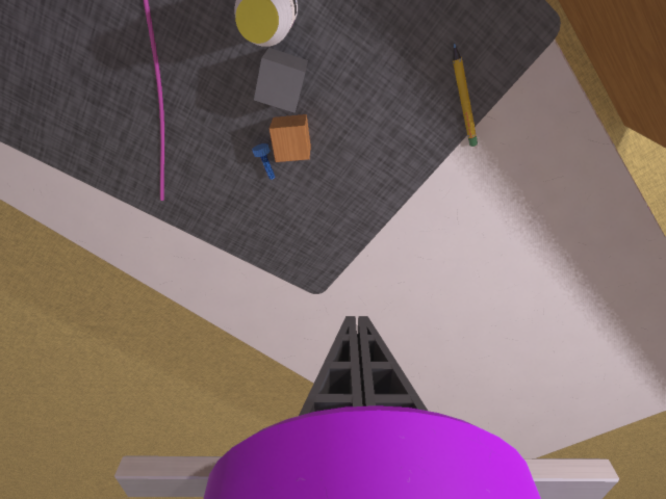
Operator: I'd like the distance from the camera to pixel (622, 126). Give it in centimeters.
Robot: It's roughly 133.1 cm from the lens.
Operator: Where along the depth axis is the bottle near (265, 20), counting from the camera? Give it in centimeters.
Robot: That's 28.0 cm.
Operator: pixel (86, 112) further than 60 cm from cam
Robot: nope
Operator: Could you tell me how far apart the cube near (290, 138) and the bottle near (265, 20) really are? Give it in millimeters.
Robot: The distance is about 139 mm.
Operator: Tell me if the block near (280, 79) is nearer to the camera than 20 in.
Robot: yep
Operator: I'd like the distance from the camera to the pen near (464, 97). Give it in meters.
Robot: About 0.415 m.
